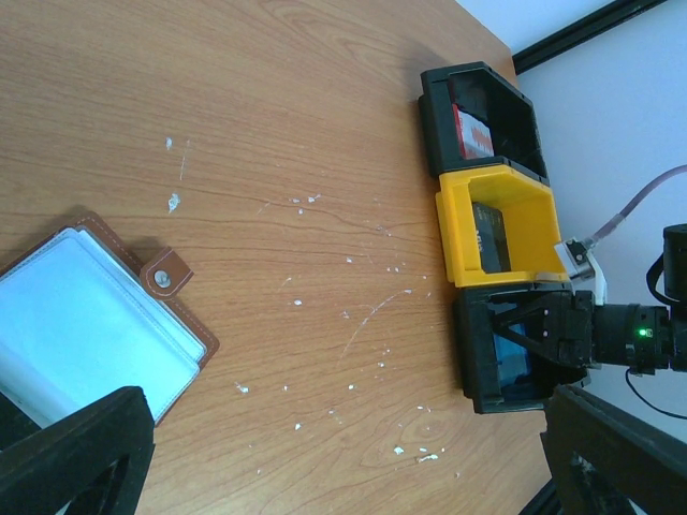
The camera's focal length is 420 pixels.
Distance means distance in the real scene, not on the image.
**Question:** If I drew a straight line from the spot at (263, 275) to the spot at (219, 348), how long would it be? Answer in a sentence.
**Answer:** The segment joining the spot at (263, 275) and the spot at (219, 348) has a length of 5.9 cm.

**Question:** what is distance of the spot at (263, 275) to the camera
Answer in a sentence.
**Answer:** The camera's distance to the spot at (263, 275) comes out to 28.9 cm.

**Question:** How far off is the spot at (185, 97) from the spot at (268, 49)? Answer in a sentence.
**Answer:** Measured in 3D, the distance from the spot at (268, 49) to the spot at (185, 97) is 10.0 cm.

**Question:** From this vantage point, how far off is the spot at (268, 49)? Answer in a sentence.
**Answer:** The spot at (268, 49) has a depth from the camera of 33.8 cm.

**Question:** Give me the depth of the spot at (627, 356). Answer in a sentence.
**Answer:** The range from the camera to the spot at (627, 356) is 36.2 cm.

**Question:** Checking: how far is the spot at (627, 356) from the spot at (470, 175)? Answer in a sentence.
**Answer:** The Euclidean distance from the spot at (627, 356) to the spot at (470, 175) measures 22.3 cm.

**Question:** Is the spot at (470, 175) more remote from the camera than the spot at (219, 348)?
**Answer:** Yes.

